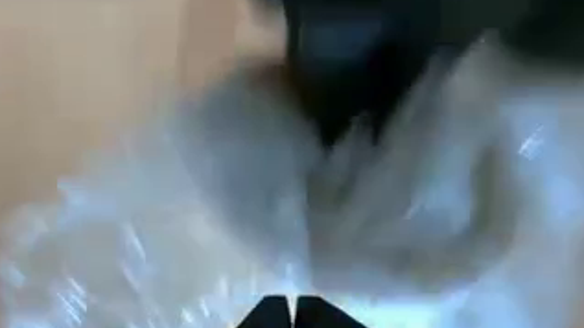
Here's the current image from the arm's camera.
Camera-wise, pixel (362, 126) or pixel (542, 231), which is closer? Return JSON. Answer: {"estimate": "pixel (362, 126)"}
how far between pixel (43, 80) and pixel (363, 69)
[m] Roughly is fine. Return JSON. Answer: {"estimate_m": 0.18}
What is the distance between the camera and pixel (363, 69), in m? Roughly is fine. Return JSON. Answer: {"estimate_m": 0.14}
How far from pixel (17, 292) is pixel (304, 319), in m? Roughly is fine. Return JSON. Answer: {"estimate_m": 0.18}
how far apart pixel (542, 231) and pixel (362, 126)
[m] Roughly is fine. Return JSON. Answer: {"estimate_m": 0.15}
